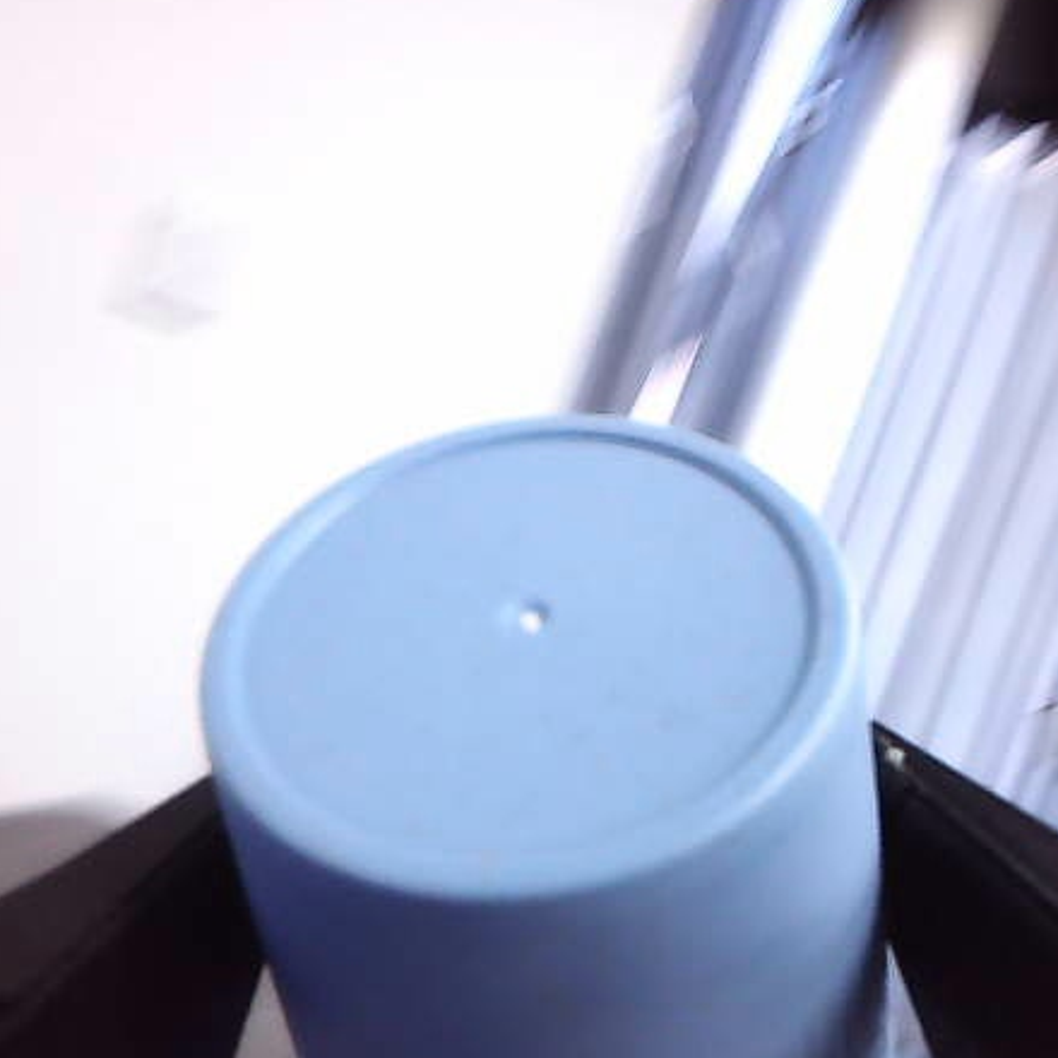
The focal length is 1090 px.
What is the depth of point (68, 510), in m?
0.804
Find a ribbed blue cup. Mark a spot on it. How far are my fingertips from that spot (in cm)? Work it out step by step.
Where the fingertips would meet: pixel (575, 762), depth ≈ 13.3 cm
Ribbed blue cup: pixel (535, 761), depth ≈ 8.3 cm
Ahead = object depth - fingertip depth = 8.3 - 13.3 = -5.0 cm
Right of the fingertips ≈ -0.3 cm
Down from the fingertips ≈ -1.0 cm
Straight-line distance = √(ahead² + right² + down²) = √((-5.0)² + (-0.3)² + (-1.0)²) = 5.1 cm
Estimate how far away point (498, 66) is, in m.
1.010
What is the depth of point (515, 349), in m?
1.199
